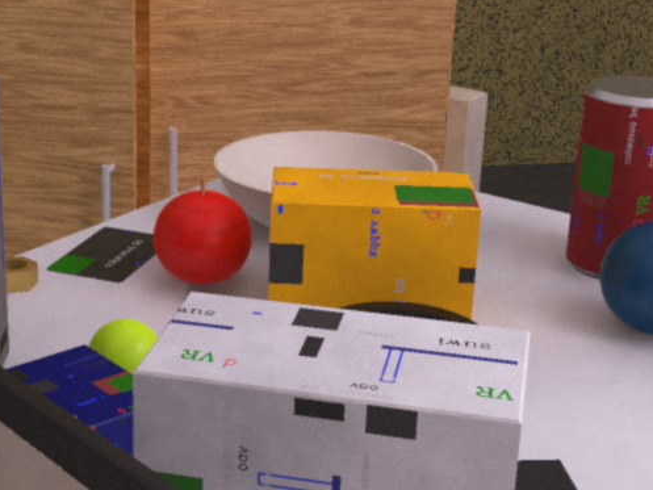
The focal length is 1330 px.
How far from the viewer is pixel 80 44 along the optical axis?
67.14 inches

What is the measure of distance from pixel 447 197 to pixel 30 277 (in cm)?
25.9

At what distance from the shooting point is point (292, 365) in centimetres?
35.7

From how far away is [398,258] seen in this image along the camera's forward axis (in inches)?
30.42

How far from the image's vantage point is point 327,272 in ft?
2.544

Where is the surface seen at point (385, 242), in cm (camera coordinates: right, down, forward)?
(3.4, -0.2, 76.9)

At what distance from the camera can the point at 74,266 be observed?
85.4 centimetres

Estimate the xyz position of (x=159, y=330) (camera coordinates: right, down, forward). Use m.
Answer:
(-0.097, 0.050, 0.771)

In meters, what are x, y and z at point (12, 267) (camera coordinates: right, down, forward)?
(-0.197, 0.014, 0.827)

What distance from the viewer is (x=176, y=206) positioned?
81.5 centimetres

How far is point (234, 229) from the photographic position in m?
0.813

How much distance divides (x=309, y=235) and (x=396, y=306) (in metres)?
0.064

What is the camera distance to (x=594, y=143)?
848mm

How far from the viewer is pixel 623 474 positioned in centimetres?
64.7
